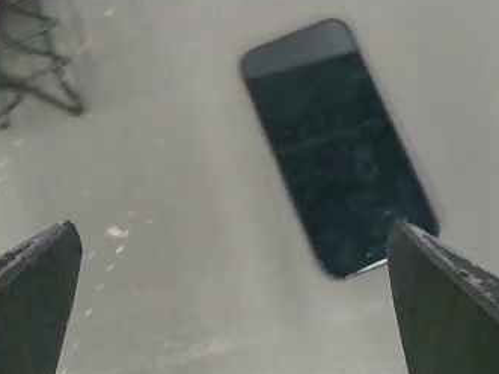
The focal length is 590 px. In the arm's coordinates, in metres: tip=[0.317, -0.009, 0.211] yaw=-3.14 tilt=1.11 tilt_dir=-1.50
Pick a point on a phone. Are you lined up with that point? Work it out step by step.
Phone: pixel (347, 172)
Going straight down, the gripper lands at: (284, 268)
Offset right in the image ≈ 0.037 m
Offset up in the image ≈ 0.054 m
Image right, in the arm's axes = (cos(yaw), sin(yaw)) = (cos(-3.14), sin(-3.14)) = (-1.000, -0.002)
Image up, in the arm's axes = (-sin(yaw), cos(yaw)) = (0.002, -1.000)
Move = offset right × image right + offset up × image up = 0.037 × (-1.000, -0.002) + 0.054 × (0.002, -1.000) = (-0.037, -0.054) m
Target = tip + move = (0.317, -0.009) + (-0.037, -0.054) = (0.280, -0.063) m
Distance to move = √((-0.037)² + (-0.054)²) = 0.065 m
Lined up (within 0.02 m)? 0.065 ≥ 0.02, so no
